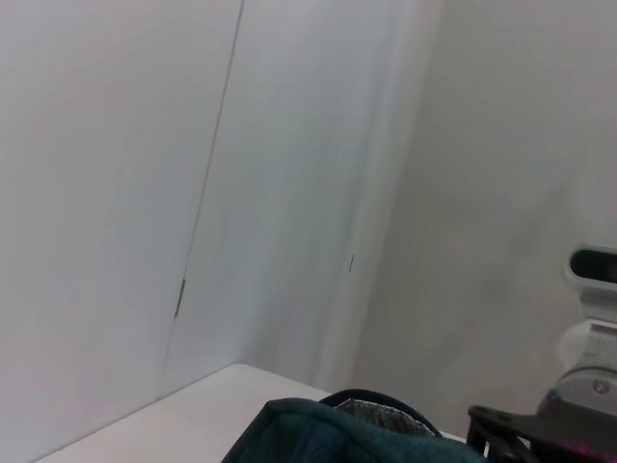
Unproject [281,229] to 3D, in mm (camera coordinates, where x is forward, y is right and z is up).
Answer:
(856, -29, 8)

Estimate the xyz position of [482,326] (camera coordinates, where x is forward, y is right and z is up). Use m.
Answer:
(1.563, 0.477, -0.244)

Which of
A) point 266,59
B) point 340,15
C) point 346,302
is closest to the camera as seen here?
point 266,59

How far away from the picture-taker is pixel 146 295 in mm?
570

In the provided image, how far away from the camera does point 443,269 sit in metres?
1.59

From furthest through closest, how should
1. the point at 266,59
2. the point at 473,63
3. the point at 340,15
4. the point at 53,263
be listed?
the point at 473,63 > the point at 340,15 > the point at 266,59 > the point at 53,263

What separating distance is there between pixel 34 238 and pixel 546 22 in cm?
145.9

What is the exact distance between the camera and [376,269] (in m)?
1.63

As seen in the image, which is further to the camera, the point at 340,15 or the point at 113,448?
the point at 340,15

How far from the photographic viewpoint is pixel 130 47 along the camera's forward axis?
1.498 ft

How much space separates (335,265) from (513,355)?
0.65 metres

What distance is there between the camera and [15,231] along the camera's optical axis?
39.9cm

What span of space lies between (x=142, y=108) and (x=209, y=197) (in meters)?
0.16

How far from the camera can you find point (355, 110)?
1.03 meters

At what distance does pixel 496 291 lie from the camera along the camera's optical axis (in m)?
1.55

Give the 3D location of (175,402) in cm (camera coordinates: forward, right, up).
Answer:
(67.2, -14.3, -19.2)

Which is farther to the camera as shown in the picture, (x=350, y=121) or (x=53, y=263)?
(x=350, y=121)

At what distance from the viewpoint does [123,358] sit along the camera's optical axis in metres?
0.56

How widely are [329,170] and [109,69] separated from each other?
580mm

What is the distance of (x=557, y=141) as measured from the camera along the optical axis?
1.50 meters

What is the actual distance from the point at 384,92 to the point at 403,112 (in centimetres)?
24.4

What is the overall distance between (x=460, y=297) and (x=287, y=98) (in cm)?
99.7

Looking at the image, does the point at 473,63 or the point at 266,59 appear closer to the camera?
the point at 266,59
